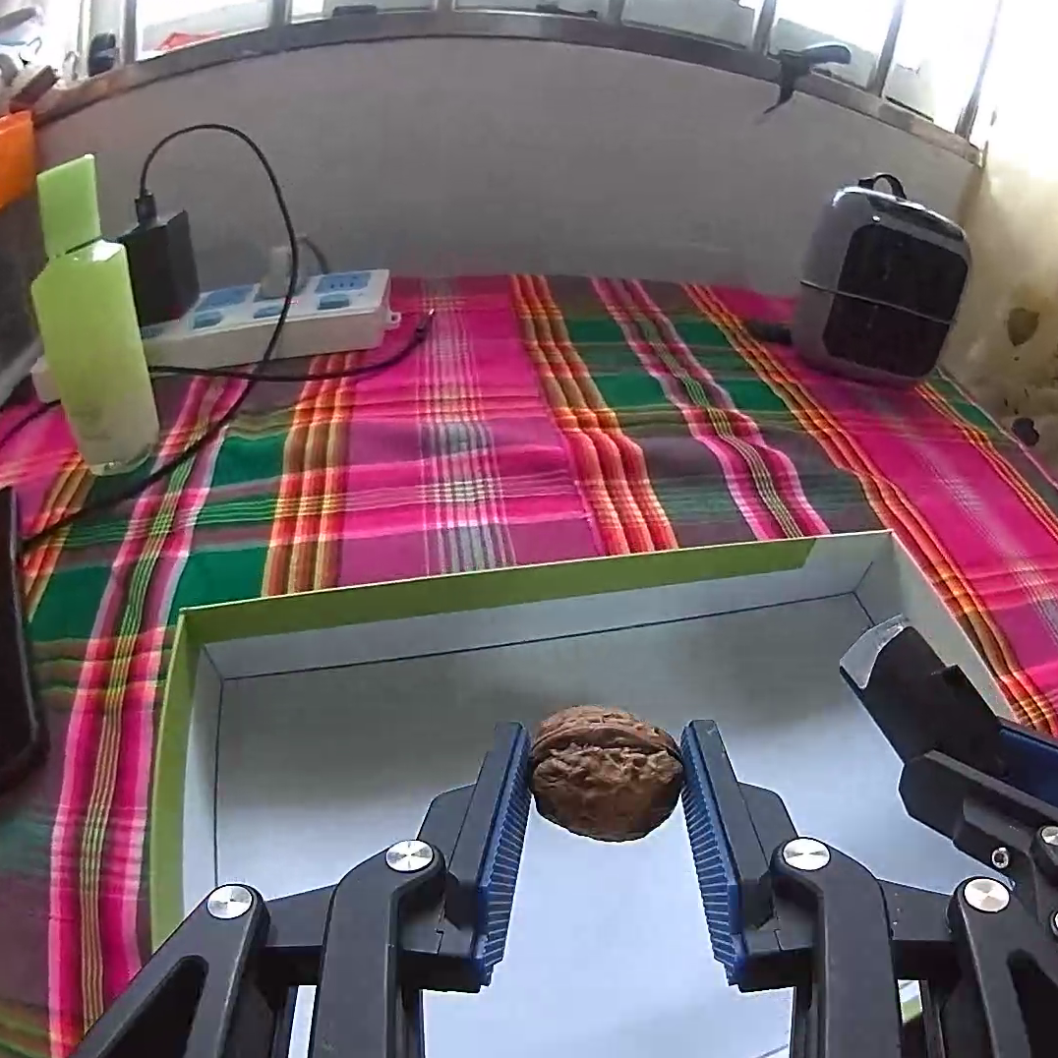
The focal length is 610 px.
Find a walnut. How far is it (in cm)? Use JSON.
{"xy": [605, 771], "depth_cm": 10.5}
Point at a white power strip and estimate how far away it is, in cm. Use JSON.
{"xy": [333, 325], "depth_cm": 29.6}
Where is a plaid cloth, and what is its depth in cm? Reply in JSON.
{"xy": [506, 430], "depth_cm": 27.2}
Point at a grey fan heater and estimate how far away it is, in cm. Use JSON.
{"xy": [885, 287], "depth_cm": 32.2}
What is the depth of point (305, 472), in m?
0.233
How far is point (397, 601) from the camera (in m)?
0.162
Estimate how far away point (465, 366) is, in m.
0.311
